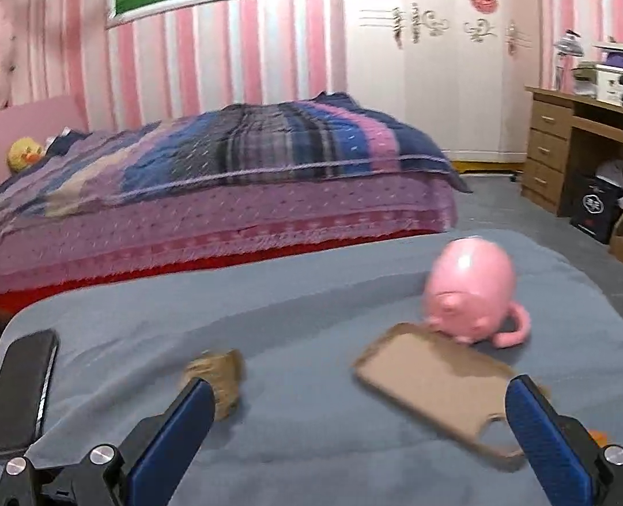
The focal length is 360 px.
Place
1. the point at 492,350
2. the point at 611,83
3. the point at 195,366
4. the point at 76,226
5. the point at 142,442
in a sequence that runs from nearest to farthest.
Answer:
the point at 142,442 → the point at 195,366 → the point at 492,350 → the point at 76,226 → the point at 611,83

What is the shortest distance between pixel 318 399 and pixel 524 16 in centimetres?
301.3

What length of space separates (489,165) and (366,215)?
1.93 metres

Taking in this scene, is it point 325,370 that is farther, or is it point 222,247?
point 222,247

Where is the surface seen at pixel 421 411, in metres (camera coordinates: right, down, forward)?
(0.072, 0.106, 0.214)

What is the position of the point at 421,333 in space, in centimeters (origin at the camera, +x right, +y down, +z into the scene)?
(9.3, 6.8, 28.7)

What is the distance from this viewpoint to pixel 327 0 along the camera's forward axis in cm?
233.5

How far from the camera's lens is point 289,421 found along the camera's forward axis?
8.97 inches

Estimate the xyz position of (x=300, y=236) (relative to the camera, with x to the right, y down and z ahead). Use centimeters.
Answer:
(-3.3, -4.9, 105.9)

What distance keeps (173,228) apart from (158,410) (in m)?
0.85

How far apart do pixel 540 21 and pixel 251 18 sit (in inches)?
89.33

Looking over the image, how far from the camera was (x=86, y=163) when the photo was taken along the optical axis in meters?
1.26

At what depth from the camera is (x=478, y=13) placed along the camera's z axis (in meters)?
1.93

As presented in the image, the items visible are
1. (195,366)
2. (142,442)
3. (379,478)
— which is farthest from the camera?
(195,366)

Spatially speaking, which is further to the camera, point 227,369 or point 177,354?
point 177,354

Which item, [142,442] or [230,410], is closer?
[142,442]

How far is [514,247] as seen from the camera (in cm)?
39.4

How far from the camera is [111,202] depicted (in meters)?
0.95

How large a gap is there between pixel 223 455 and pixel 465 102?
2.63 meters

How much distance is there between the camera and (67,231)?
961mm

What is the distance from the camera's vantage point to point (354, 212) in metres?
1.04

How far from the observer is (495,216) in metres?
1.74

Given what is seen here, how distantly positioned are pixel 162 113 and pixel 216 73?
54.8cm
